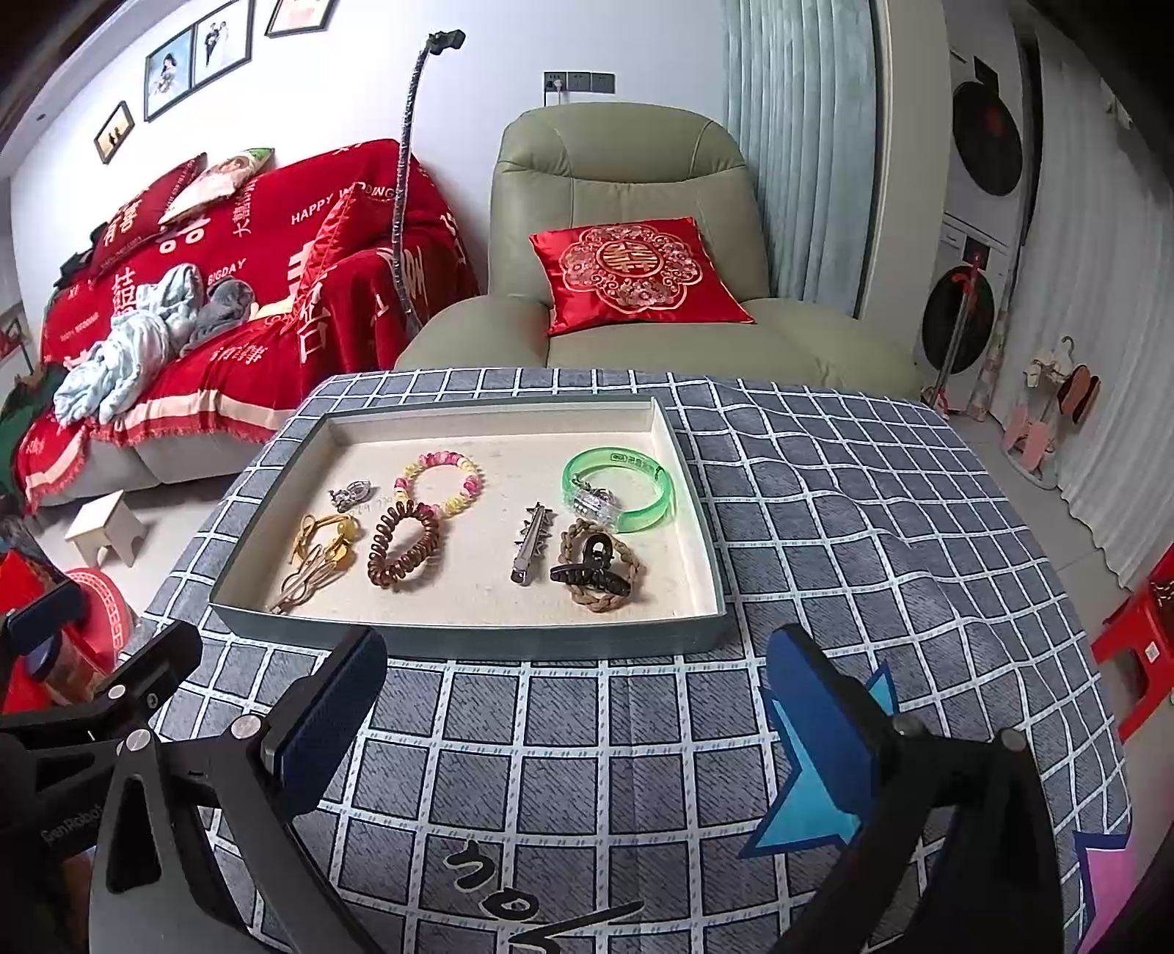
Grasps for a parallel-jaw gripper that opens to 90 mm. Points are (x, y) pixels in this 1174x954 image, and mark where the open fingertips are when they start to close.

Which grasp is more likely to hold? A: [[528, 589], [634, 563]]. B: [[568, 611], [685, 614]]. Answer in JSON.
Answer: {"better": "A", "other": "slips"}

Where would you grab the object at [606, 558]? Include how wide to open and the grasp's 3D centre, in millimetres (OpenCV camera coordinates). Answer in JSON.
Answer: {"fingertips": [[533, 583], [646, 585]], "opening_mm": 63, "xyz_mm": [8, 46, 247]}

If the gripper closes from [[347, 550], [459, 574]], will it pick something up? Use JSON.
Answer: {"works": true}

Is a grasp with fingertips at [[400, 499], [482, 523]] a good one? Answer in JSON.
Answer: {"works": false, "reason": "slips"}

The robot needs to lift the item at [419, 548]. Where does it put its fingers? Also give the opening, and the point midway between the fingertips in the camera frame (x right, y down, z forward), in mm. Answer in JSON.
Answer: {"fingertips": [[368, 542], [449, 558]], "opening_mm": 60, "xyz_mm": [-104, 30, 266]}

